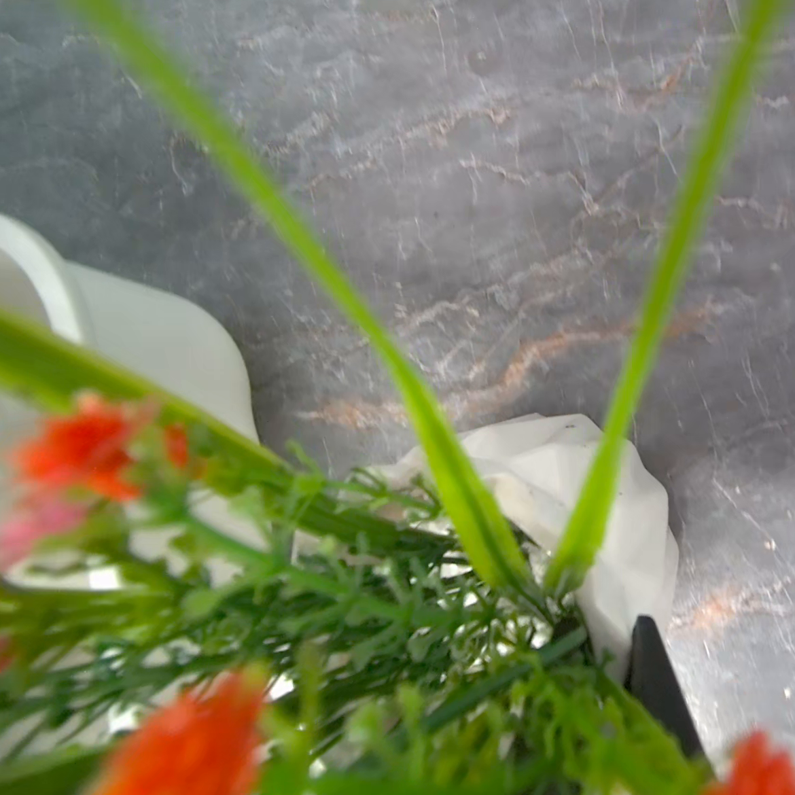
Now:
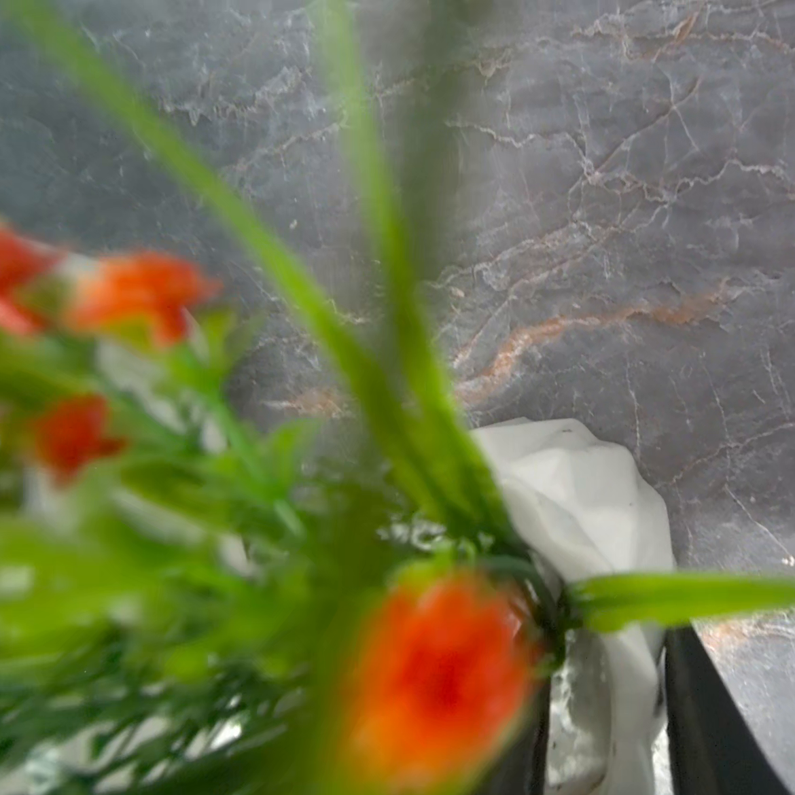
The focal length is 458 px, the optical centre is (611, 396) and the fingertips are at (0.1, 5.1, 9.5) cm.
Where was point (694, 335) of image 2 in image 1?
[683, 346]
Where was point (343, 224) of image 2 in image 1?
[367, 252]
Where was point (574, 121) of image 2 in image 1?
[575, 161]
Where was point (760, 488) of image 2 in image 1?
[744, 480]
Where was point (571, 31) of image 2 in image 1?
[572, 83]
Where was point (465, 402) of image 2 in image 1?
[480, 410]
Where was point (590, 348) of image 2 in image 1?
[592, 359]
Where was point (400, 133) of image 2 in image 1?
[419, 171]
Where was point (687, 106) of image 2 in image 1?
[674, 148]
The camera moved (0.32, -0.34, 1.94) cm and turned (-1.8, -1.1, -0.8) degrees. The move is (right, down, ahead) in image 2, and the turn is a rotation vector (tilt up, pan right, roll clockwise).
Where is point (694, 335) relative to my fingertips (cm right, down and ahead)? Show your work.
Match in image 1: (683, 346)
Lens distortion: small
Corrected for the turn = (683, 346) rotated by (1.8, 1.1, 0.8) degrees = (693, 332)
Parallax in y = 332 - 335 = -3 px, too small to triangulate
Depth by eye ≈ 15.1 cm
Right of the camera = (x - centre x) * depth / focal length = (694 - 611) * 15.1 / 458 = 2.7 cm
Down from the camera = (y - centre y) * depth / focal length = (335 - 396) * 15.1 / 458 = -2.0 cm
Offset = (right, down, depth) - fingertips = (2.7, -2.0, 15.1) - (0.1, 5.1, 9.5) = (2.6, -7.1, 5.6) cm
Would closing now pinch that exact spot? no
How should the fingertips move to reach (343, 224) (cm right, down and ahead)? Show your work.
Match in image 1: (367, 252)
Lens distortion: small
Corrected for the turn = (367, 252) rotated by (1.8, 1.1, 0.8) degrees = (378, 234)
Parallax in x = 378 - 343 = 35 px
Pixels from centre = 378 - 611 = -233 px
Depth = (focal length * move right - pixels from centre * move ahead) / parallax = (458 * 0.32 - (-233) * 1.94) / 35 = (146.56 - (-452.02)) / 35 = 598.58 / 35 = 17.1 cm
Right of the camera ≈ -10.0 cm
Down from the camera ≈ -6.0 cm
Offset = (right, down, depth) - fingertips = (-10.0, -6.0, 17.1) - (0.1, 5.1, 9.5) = (-10.1, -11.1, 7.6) cm
Would closing now pinch that exact spot? no
